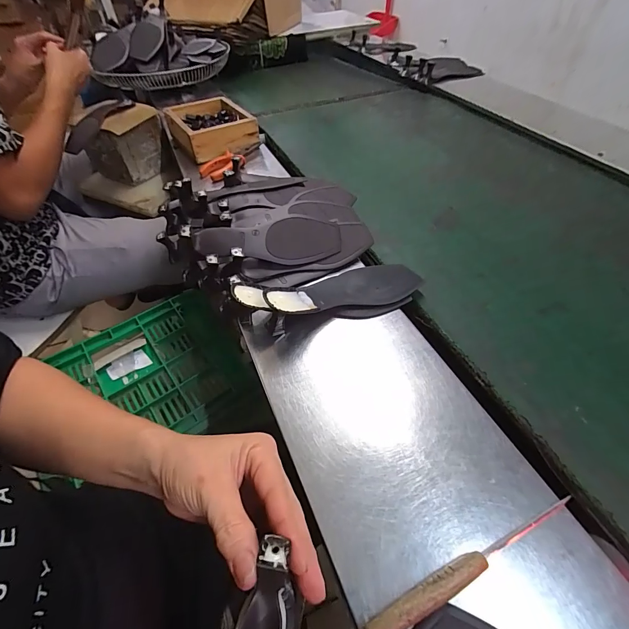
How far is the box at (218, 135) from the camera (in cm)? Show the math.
Edge pixels: (174, 138), (255, 118)
Physical size: about 19.0 cm
Apparent size = sqrt((255 - 174)^2 + (138 - 118)^2) = 83 px
Focal length: about 340 px
Distance = focal length * physical size / apparent size = 340 * 19.0 / 83 = 77.8 cm
